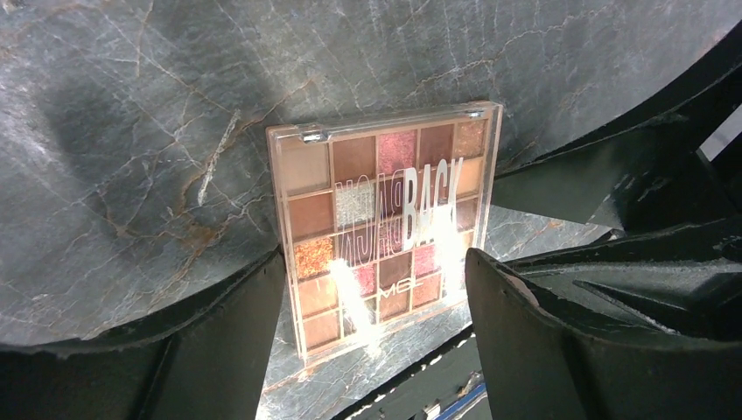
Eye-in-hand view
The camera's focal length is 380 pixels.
<question>Project the fingertip-to-palette located at <382, 179> vector onto the approach axis: how long is it (cm)?</question>
<answer>2.9 cm from the fingertips.</answer>
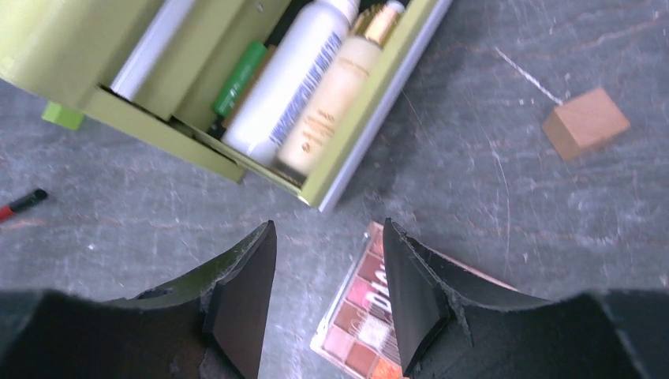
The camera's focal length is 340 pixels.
<question>Project the fingertip-to-small wooden cube located at <584, 122> vector onto the approach axis: how long is it (cm)?</question>
<answer>8.0 cm from the fingertips.</answer>
